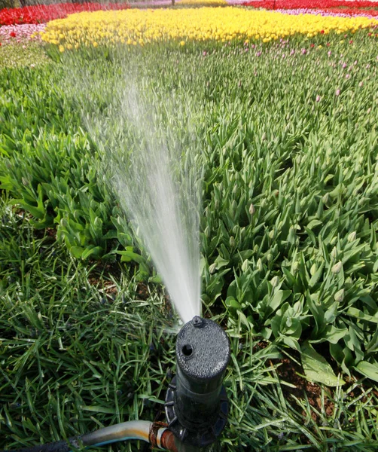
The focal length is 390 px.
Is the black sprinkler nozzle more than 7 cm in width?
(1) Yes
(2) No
(2) No
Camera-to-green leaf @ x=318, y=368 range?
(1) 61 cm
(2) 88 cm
(1) 61 cm
